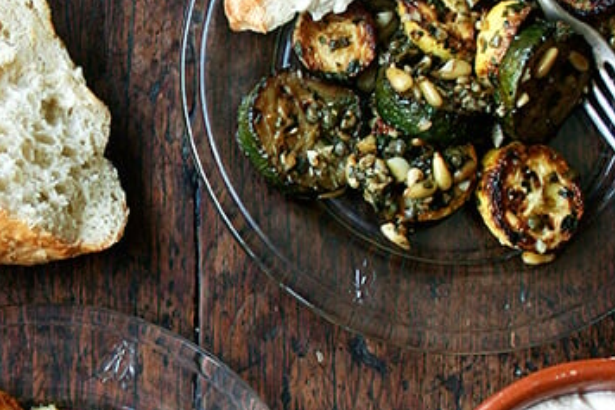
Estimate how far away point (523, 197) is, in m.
0.908
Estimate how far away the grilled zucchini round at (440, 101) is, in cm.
90.2
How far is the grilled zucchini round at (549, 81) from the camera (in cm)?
89.8
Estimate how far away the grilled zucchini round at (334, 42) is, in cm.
91.0
